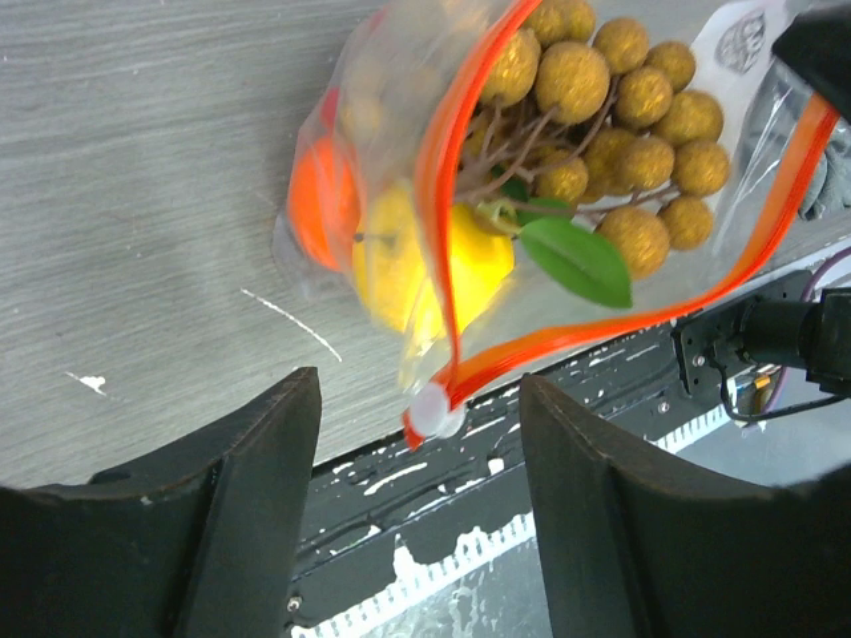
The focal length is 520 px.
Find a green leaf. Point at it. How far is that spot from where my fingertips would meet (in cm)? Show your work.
Where the fingertips would meet: pixel (417, 381), depth ≈ 14.9 cm
Green leaf: pixel (575, 255), depth ≈ 17.7 cm
Forward = object depth − fingertip depth = 17.7 − 14.9 = 2.8 cm
Right of the fingertips ≈ 5.3 cm
Down from the fingertips ≈ -3.9 cm
Straight-line distance = √(forward² + right² + down²) = √(2.8² + 5.3² + (-3.9)²) = 7.2 cm
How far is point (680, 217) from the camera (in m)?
0.198
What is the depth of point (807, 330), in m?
0.445
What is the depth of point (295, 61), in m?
0.319
